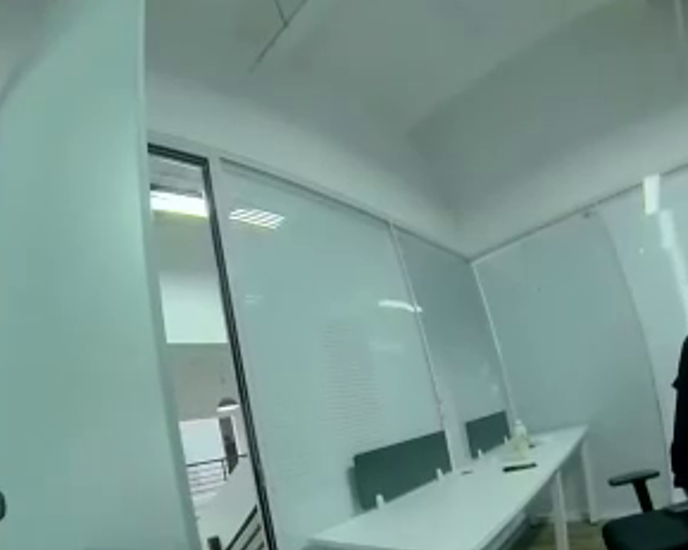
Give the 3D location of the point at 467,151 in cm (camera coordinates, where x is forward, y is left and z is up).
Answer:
(329.1, -108.0, 111.1)

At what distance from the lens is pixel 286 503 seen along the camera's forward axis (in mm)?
1001

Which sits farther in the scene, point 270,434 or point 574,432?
point 574,432

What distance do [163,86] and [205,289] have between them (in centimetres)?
95.6

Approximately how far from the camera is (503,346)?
2843mm

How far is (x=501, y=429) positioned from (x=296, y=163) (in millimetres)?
2159

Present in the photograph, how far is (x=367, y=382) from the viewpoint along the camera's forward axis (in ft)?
5.13

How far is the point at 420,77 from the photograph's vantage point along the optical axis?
305.5 centimetres

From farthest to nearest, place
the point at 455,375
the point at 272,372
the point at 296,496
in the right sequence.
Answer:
the point at 455,375 → the point at 272,372 → the point at 296,496

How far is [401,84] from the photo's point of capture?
306.3 cm

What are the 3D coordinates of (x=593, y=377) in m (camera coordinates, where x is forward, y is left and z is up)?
(2.341, -1.822, -0.605)

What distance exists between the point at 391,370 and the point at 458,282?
130.0cm

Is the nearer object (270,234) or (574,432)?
(270,234)

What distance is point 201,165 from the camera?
147.8cm

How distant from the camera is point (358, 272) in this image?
6.164 feet

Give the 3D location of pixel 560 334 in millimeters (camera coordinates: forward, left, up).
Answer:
(2576, -1631, -354)

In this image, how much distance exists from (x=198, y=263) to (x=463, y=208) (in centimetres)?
235.6

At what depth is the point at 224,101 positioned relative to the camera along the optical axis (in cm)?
177.4

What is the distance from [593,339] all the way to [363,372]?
191.7cm

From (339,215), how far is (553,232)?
5.931 ft

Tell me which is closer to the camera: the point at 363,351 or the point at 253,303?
the point at 253,303

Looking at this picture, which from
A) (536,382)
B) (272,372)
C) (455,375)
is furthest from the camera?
(536,382)

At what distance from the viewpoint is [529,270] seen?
2844 mm
